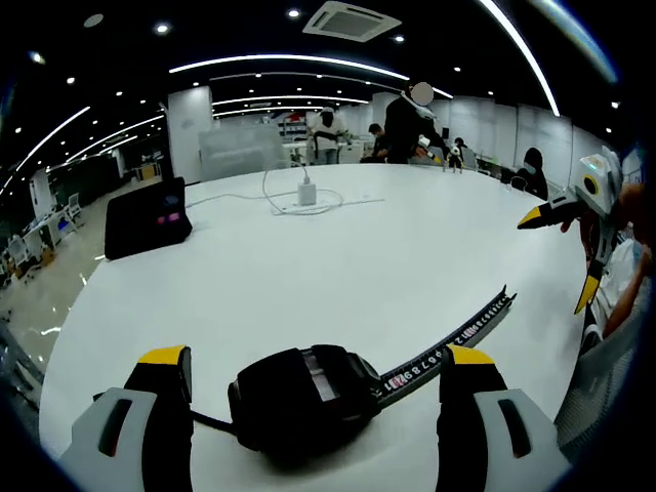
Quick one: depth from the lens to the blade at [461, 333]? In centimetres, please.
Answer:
~18.2 centimetres
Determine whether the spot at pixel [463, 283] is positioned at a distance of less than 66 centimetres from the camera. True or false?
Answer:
True
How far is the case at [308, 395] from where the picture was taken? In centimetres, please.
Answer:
~7.8 centimetres
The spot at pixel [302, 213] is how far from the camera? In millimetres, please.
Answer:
~495 millimetres
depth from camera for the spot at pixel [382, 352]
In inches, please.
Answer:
~7.5 inches
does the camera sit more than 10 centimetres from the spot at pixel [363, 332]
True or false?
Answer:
True
